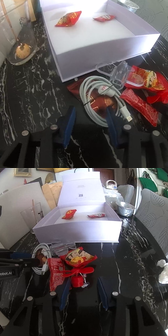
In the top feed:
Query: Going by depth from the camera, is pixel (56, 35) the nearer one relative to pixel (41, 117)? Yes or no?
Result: No
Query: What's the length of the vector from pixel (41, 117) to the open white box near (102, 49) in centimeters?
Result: 12.9 cm
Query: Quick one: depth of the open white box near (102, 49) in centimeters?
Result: 12.7 cm
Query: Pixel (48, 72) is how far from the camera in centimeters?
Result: 16.3 cm
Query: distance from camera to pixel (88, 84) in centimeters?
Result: 12.8 cm
